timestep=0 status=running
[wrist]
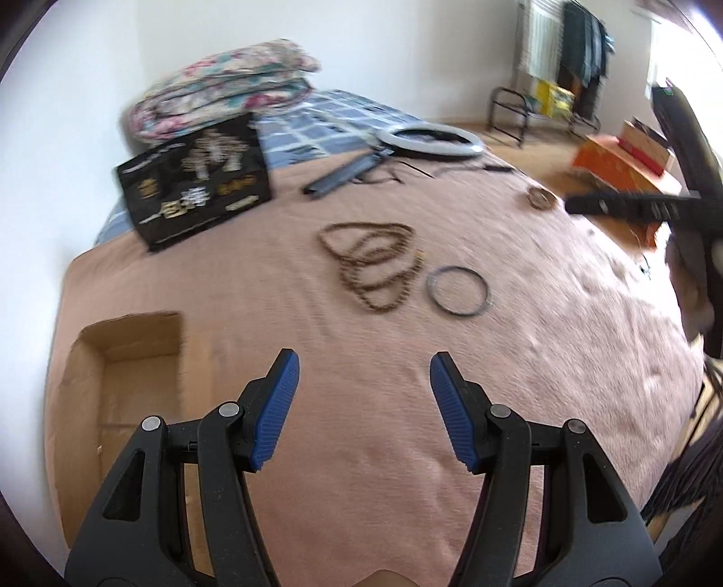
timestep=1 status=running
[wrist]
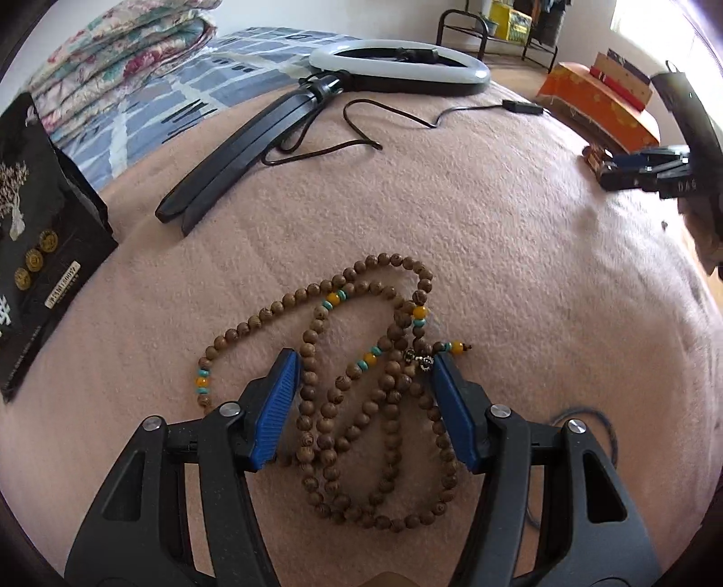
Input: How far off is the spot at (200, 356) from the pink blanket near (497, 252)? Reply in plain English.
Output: The real-world distance between the pink blanket near (497, 252) and the spot at (200, 356) is approximately 16.5 cm.
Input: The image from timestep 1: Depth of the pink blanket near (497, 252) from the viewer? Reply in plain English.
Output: The pink blanket near (497, 252) sits 14.5 cm from the camera.
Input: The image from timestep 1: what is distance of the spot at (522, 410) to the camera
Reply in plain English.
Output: Relative to the camera, the spot at (522, 410) sits at a depth of 10.3 cm.
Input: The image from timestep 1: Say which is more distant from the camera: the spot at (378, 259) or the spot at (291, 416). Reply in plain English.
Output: From the camera's viewpoint, the farther of the spot at (378, 259) and the spot at (291, 416) is the spot at (378, 259).
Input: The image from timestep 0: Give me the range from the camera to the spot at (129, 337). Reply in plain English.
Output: The z-distance from the camera to the spot at (129, 337) is 20.6 cm.
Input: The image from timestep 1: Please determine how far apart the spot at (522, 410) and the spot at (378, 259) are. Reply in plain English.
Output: Between the spot at (522, 410) and the spot at (378, 259), the distance is 10.2 cm.
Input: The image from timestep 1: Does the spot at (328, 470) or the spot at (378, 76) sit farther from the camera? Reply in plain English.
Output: From the camera's viewpoint, the farther of the spot at (328, 470) and the spot at (378, 76) is the spot at (378, 76).
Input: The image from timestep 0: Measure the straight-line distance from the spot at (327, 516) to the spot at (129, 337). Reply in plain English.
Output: Going straight from the spot at (327, 516) to the spot at (129, 337) covers 24.8 cm.
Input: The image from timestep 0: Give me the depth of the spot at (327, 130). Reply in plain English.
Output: The range from the camera to the spot at (327, 130) is 70.6 cm.
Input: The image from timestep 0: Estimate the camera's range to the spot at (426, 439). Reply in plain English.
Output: The distance between the camera and the spot at (426, 439) comes out to 19.1 cm.
